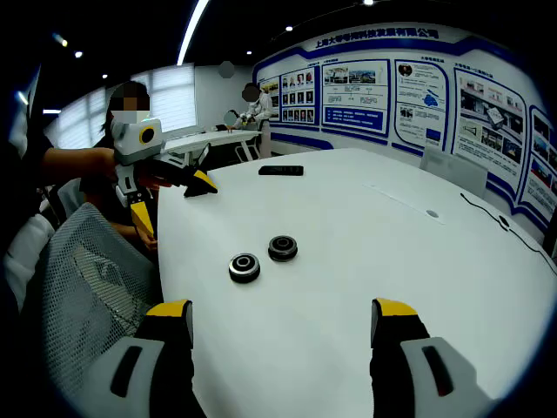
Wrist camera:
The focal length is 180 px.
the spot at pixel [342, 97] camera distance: 213 centimetres
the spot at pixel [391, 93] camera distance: 155 centimetres
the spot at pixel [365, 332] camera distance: 16 centimetres
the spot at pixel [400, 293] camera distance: 20 centimetres
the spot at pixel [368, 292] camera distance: 21 centimetres
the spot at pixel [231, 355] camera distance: 15 centimetres
